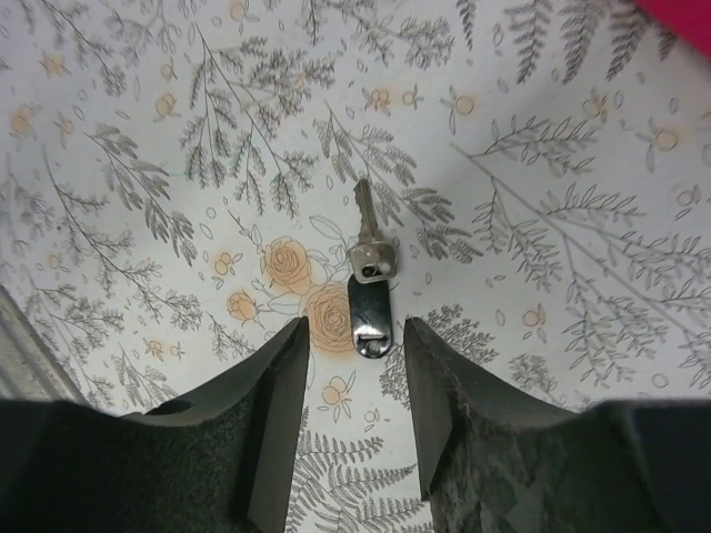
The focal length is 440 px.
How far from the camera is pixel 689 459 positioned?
0.031m

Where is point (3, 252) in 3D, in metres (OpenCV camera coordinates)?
(-0.250, -0.013, 0.303)

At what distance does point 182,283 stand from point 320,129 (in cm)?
12.4

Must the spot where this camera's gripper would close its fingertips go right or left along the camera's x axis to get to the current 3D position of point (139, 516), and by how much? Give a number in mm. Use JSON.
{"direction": "left", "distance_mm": 22}

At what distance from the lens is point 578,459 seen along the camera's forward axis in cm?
3.9

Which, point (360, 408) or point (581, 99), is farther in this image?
point (360, 408)

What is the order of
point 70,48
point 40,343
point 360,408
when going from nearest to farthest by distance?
point 360,408, point 70,48, point 40,343

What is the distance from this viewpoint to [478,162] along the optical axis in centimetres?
20.9

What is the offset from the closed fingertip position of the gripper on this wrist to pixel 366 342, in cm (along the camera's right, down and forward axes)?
(0.4, 1.9, 8.3)

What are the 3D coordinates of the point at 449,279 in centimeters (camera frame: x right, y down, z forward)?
(4.5, 0.4, 21.9)

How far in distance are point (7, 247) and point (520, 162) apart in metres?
0.339

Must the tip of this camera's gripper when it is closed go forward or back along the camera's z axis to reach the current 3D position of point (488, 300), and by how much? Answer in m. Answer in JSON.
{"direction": "forward", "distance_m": 0.065}

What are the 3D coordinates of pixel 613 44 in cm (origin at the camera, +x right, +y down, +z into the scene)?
(11.1, -9.9, 18.8)

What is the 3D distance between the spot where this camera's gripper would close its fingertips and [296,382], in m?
0.036

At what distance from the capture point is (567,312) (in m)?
0.205

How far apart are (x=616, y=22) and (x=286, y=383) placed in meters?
0.204

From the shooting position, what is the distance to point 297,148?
0.766 ft

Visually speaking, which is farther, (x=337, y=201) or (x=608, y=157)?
(x=337, y=201)

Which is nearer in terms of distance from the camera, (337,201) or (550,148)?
(550,148)

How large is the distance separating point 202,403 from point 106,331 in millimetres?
251

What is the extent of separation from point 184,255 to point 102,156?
85mm

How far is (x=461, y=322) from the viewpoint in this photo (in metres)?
0.219

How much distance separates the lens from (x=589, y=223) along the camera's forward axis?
7.81 inches

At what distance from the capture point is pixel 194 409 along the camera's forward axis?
2.84 inches

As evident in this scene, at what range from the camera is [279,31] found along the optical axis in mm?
229

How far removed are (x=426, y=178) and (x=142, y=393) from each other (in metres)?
0.225

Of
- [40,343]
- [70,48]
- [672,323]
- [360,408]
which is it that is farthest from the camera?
[40,343]
